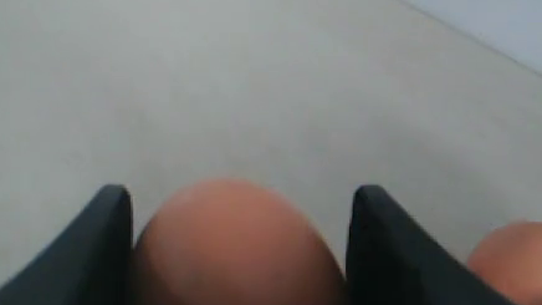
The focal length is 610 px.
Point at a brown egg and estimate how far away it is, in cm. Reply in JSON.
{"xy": [239, 303], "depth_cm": 9.5}
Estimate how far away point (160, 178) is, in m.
0.363
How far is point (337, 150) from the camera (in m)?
0.392
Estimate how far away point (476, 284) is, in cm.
8.2
